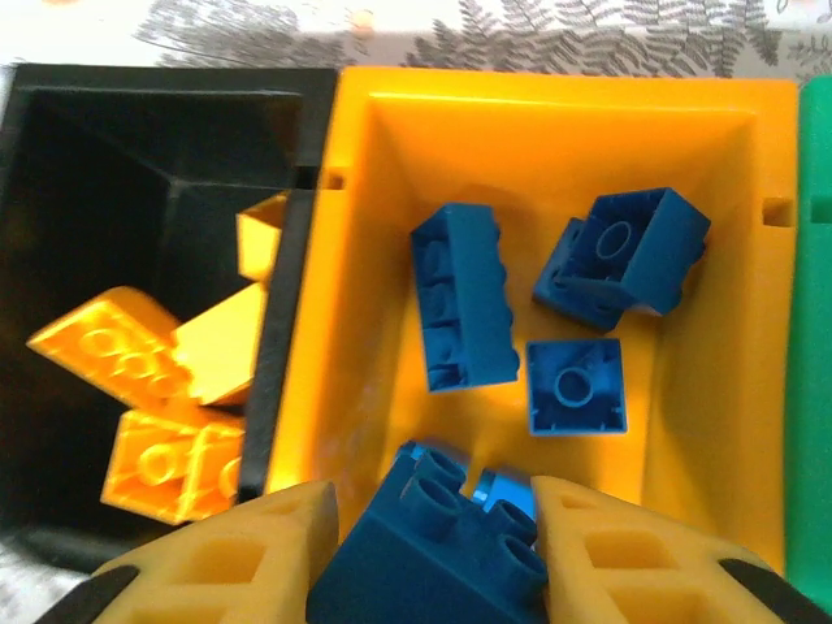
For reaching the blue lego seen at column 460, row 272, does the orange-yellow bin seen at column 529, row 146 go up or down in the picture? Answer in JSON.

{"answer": "down"}

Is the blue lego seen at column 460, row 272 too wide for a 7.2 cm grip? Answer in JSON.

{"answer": false}

